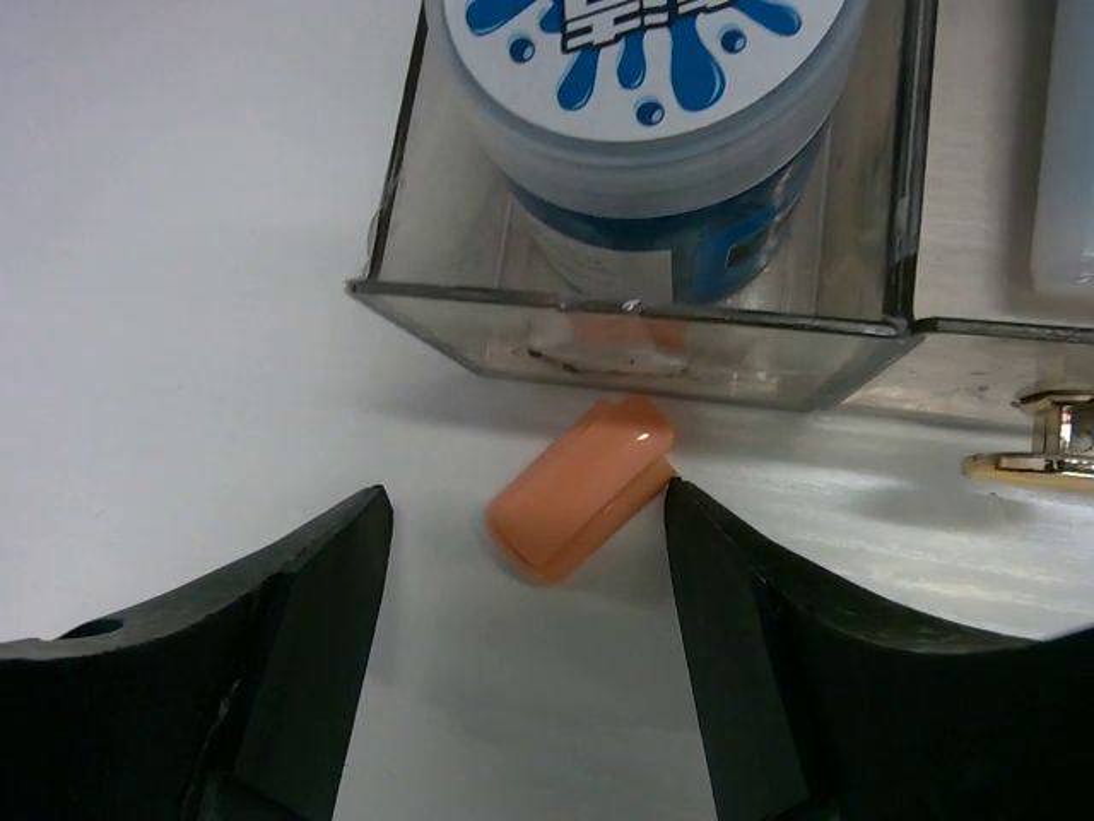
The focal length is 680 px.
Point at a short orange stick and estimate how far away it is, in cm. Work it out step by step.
Position in the image: (578, 486)
Edge pixels: (507, 557), (663, 416)
Apparent size = √((663 − 507)² + (557 − 416)²) = 210 px
True size ≈ 4.3 cm
Depth = focal length × true size ÷ apparent size = 680 × 4.3 ÷ 210 = 13.9 cm
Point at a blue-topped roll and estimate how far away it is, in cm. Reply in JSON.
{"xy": [658, 69], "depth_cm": 8.3}
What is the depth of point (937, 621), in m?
0.077
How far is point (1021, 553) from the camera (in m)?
0.133
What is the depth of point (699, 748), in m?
0.137
